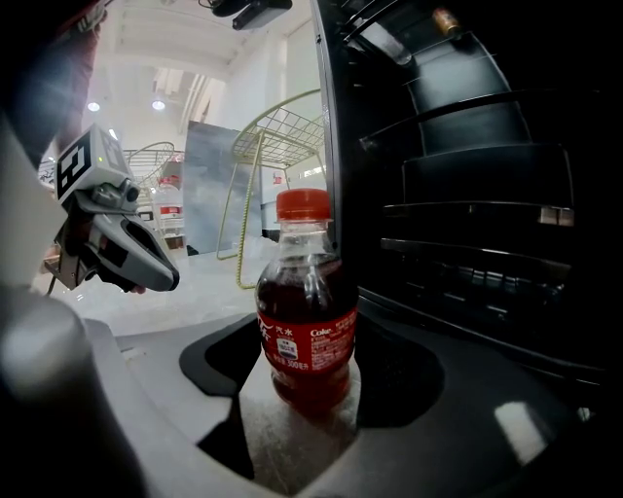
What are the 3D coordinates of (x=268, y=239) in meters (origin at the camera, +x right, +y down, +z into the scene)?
(-0.165, -0.022, 0.601)

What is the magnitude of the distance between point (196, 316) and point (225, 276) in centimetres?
20.6

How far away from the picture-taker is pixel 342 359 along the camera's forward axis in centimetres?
6.6

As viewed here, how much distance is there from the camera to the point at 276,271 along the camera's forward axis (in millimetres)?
69

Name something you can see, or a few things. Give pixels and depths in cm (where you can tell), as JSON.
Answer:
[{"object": "soda bottle", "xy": [307, 322], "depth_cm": 5.7}, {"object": "black fridge", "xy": [467, 195]}]

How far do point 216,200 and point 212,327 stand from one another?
0.827m

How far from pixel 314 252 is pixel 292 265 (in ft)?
0.041

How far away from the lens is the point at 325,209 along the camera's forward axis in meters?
0.069

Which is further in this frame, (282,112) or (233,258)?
(282,112)

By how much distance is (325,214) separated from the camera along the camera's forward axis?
0.070 meters

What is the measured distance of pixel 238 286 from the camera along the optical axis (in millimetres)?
314

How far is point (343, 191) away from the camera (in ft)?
0.604

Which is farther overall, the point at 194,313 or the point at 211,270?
the point at 211,270

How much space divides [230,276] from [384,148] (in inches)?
18.86

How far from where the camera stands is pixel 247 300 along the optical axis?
0.880 ft

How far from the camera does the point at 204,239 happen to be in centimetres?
76.3

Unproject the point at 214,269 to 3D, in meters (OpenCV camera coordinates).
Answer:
(-0.326, 0.088, 0.463)

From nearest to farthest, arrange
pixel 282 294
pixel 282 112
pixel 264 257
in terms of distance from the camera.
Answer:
pixel 282 294 → pixel 264 257 → pixel 282 112
